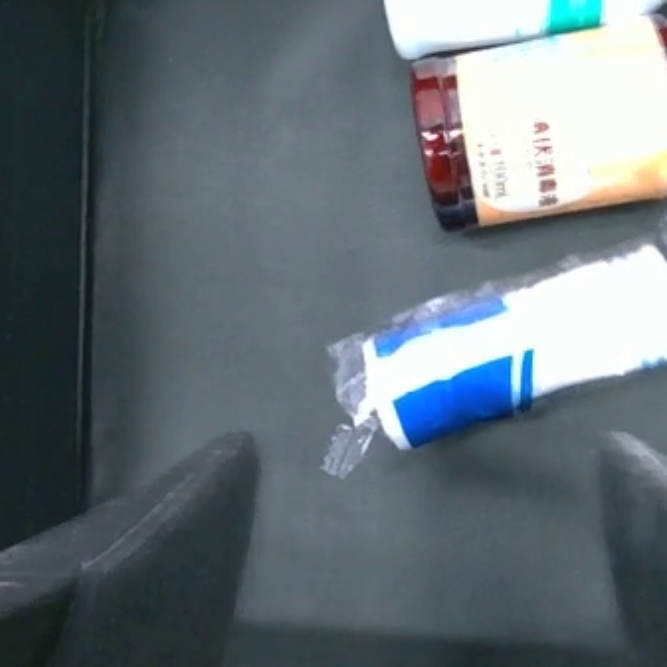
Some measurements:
finger-to-bagged blue-and-white bandage roll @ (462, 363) gap (inches) = 2.0
the green label or the dark brown bottle @ (559, 125) closer to end-of-arm tool = dark brown bottle
